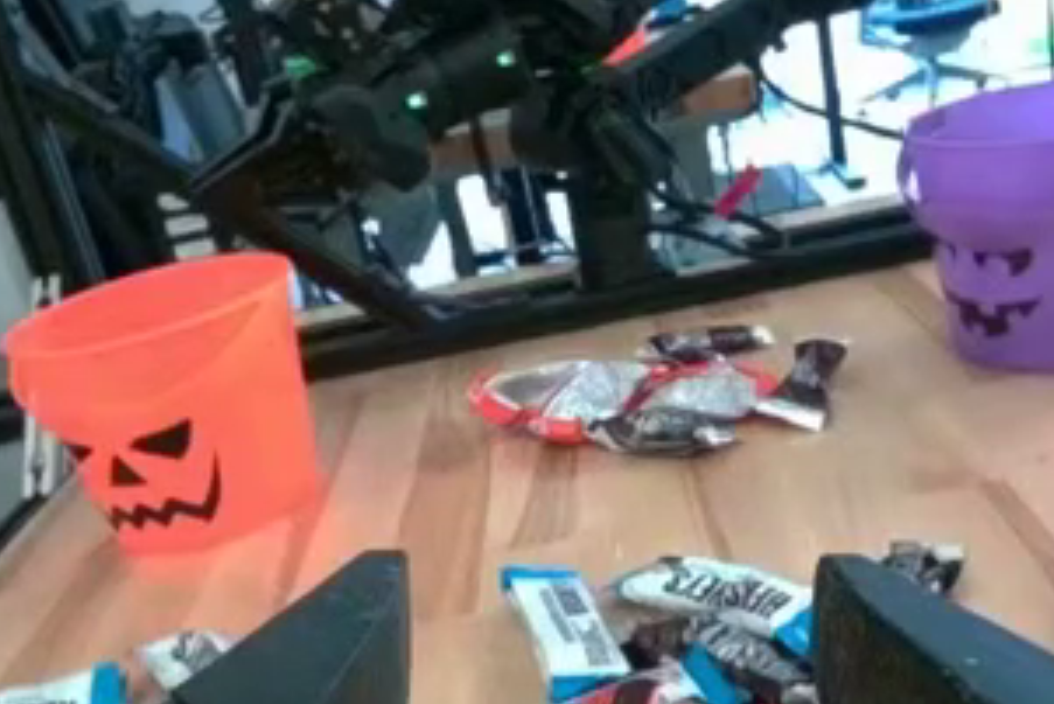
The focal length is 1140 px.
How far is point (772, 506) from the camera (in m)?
0.48
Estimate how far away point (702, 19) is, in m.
0.74
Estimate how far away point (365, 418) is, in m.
0.69
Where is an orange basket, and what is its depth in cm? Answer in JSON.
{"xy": [155, 366], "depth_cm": 51.9}
